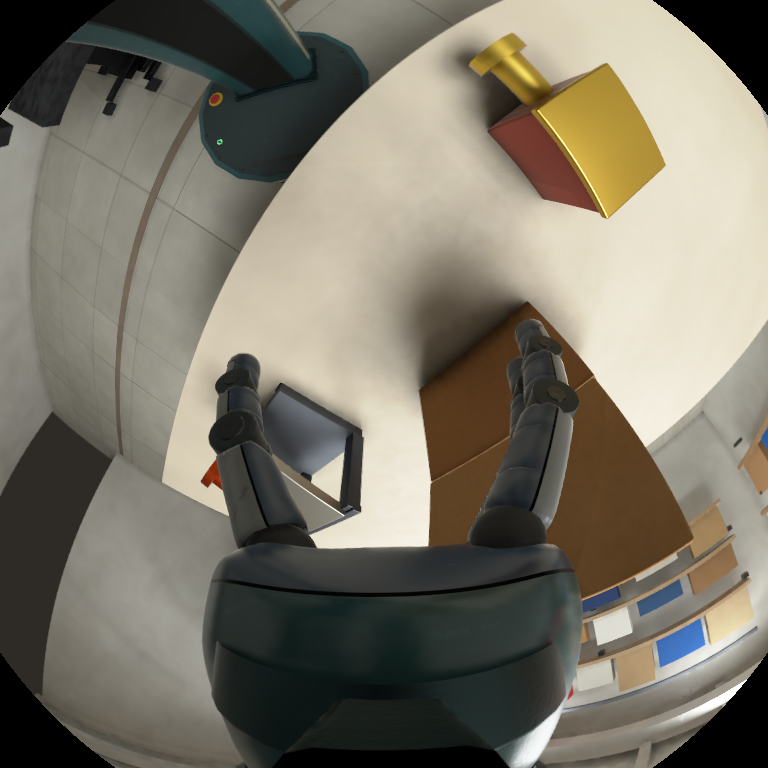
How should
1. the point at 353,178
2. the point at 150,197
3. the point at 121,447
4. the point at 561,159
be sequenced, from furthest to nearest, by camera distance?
the point at 121,447 > the point at 150,197 > the point at 353,178 > the point at 561,159

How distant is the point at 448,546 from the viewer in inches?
1.77

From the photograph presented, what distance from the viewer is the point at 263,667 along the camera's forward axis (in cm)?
1.8

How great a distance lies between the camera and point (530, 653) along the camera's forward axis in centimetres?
2.2

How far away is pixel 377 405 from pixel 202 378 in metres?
0.264

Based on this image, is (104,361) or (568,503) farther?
(104,361)

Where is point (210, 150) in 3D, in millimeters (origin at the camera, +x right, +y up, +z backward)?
(-519, 698, -523)

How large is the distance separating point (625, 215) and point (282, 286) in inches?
16.22

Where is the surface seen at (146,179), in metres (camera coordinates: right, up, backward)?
(-1.033, 0.889, -0.677)

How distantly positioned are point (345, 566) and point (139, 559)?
10.779 ft

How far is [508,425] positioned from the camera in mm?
227

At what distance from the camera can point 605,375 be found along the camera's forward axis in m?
0.356

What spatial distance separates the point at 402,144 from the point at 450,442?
29.0cm

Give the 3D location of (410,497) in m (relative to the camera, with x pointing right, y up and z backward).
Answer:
(0.056, -0.241, -0.565)

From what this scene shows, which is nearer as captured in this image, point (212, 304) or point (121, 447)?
point (212, 304)

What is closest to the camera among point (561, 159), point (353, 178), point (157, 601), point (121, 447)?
point (561, 159)

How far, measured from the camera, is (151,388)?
1435 millimetres

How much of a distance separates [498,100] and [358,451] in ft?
1.456

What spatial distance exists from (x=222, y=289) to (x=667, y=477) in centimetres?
370.6

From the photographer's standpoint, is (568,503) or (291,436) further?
(291,436)

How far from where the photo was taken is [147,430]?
1723mm

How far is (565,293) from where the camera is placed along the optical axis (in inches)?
10.91

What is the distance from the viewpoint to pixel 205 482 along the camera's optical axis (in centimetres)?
27.4
